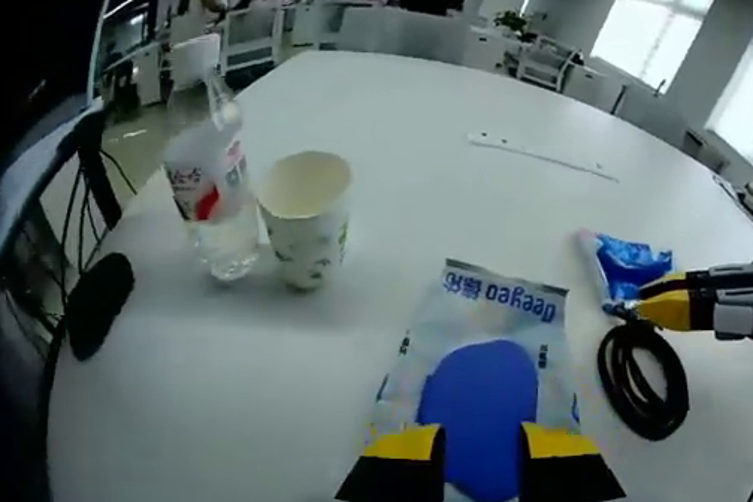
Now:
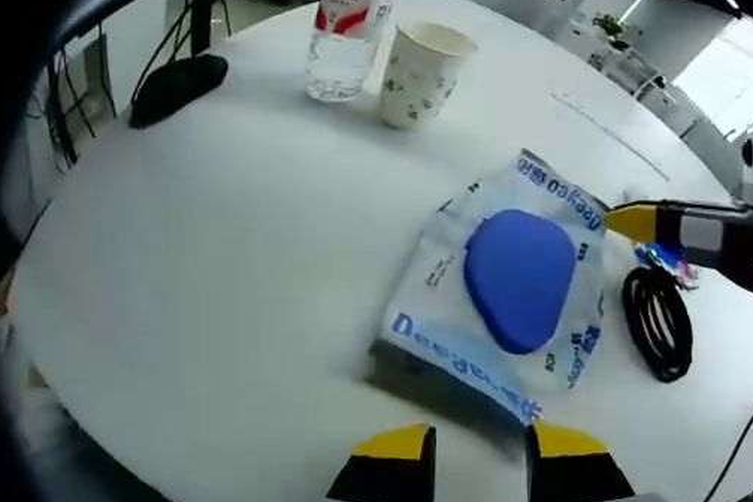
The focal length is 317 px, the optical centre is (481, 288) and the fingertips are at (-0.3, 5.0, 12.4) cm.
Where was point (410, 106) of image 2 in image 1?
[308, 271]
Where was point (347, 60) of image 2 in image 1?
[228, 237]
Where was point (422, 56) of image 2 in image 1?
[293, 224]
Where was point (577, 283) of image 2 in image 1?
[544, 396]
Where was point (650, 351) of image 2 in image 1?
[637, 417]
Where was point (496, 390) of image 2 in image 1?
out of view
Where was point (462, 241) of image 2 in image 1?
[411, 417]
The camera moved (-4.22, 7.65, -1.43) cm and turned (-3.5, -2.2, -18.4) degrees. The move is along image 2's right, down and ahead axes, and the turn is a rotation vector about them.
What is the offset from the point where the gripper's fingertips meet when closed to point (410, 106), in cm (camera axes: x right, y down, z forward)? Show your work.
In image 1: (308, 271)
Lens distortion: too large to triangulate
Depth by eye ≈ 20.1 cm
Right of the camera ≈ -5.2 cm
Down from the camera ≈ -13.4 cm
From the fingertips = (right, down, depth) − fingertips = (-5.2, -13.4, 20.1) − (-0.3, 5.0, 12.4) = (-4.9, -18.4, 7.7) cm
Is that point where the fingertips would close? no
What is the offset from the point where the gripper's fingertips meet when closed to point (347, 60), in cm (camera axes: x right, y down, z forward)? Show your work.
In image 1: (228, 237)
Lens distortion: too large to triangulate
Depth by eye ≈ 17.4 cm
Right of the camera ≈ -10.0 cm
Down from the camera ≈ -16.9 cm
From the fingertips = (right, down, depth) − fingertips = (-10.0, -16.9, 17.4) − (-0.3, 5.0, 12.4) = (-9.7, -21.9, 5.0) cm
Is that point where the fingertips would close? no
